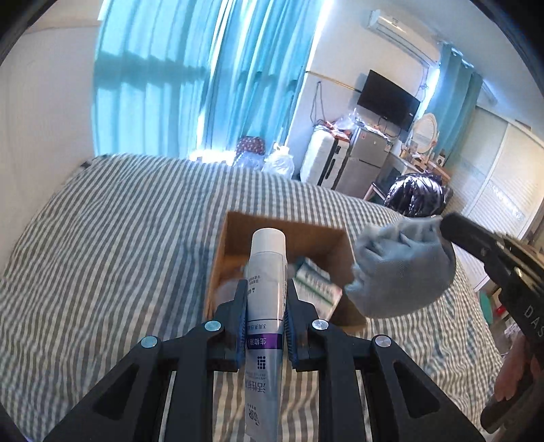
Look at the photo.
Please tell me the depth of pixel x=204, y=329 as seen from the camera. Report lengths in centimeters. 7.7 cm
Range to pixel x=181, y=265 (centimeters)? 34.1 cm
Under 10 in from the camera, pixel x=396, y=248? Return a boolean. true
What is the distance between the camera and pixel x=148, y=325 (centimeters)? 24.9 cm
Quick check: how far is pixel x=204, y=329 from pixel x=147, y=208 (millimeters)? 426 mm
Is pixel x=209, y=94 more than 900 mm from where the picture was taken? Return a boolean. true
